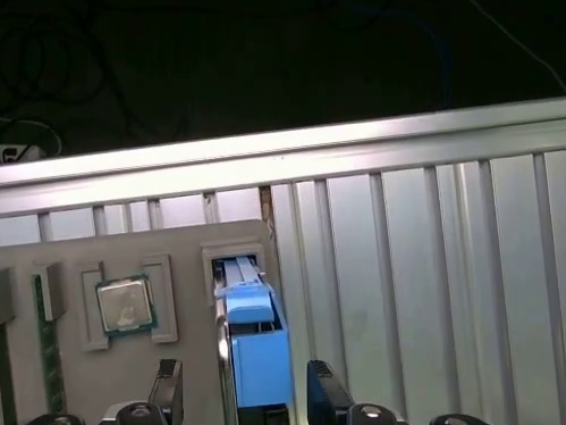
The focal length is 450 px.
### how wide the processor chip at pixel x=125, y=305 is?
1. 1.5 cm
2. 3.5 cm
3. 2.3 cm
2

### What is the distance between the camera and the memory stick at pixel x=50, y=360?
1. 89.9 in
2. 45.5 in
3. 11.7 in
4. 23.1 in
3

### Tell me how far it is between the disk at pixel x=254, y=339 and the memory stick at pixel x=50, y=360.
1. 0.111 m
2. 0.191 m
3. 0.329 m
2

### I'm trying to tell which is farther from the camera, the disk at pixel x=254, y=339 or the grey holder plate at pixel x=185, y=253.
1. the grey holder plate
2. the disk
1

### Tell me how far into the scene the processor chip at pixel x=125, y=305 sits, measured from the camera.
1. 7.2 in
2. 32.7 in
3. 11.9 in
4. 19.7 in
3

